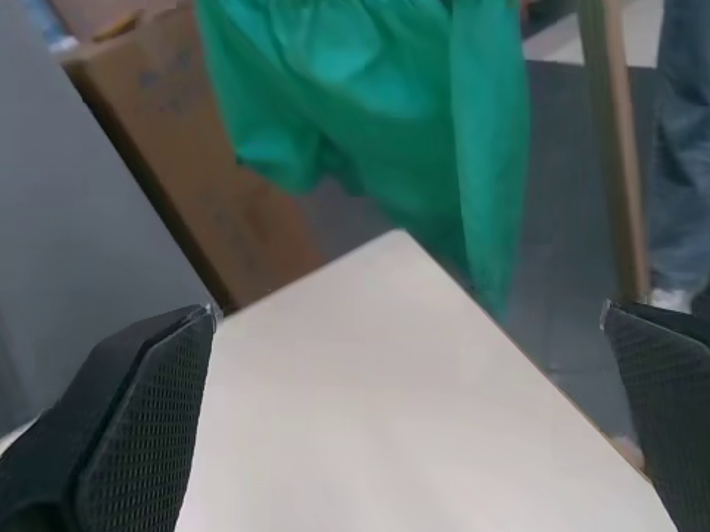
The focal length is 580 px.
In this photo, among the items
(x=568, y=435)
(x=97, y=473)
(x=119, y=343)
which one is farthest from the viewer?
(x=568, y=435)

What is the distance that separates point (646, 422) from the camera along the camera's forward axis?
0.092 metres

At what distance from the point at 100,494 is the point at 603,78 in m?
0.646

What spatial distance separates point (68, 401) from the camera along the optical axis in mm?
69

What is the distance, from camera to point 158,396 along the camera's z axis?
0.254 feet

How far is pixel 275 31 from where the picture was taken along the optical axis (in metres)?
0.512

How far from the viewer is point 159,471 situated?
77mm

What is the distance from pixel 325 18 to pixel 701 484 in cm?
48.8

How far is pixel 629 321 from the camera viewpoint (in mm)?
96

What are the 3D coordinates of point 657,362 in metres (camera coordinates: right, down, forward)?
(0.046, 0.015, 0.087)

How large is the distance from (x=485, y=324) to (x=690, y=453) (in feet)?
0.982

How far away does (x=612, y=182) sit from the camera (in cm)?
79.7

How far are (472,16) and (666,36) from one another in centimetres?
63.8

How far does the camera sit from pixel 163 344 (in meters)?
0.081

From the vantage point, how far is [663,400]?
0.281 ft

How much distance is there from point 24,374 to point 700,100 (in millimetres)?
1045

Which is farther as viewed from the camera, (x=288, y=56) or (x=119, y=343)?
(x=288, y=56)

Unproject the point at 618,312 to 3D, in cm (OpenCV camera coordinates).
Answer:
(4.6, 0.8, 10.1)

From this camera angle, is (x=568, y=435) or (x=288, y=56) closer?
(x=568, y=435)

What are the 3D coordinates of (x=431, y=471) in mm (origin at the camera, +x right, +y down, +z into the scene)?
(40, 109, 305)

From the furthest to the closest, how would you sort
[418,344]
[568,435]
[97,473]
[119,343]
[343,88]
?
1. [343,88]
2. [418,344]
3. [568,435]
4. [119,343]
5. [97,473]

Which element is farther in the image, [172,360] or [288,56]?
[288,56]

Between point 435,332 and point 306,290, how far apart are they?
137 mm
